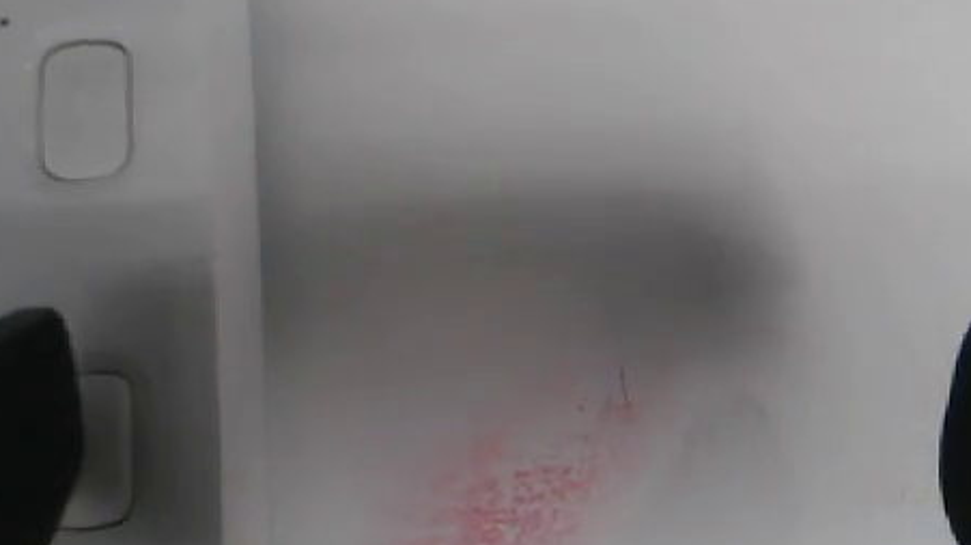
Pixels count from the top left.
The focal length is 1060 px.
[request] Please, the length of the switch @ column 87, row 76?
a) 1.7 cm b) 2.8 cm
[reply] a
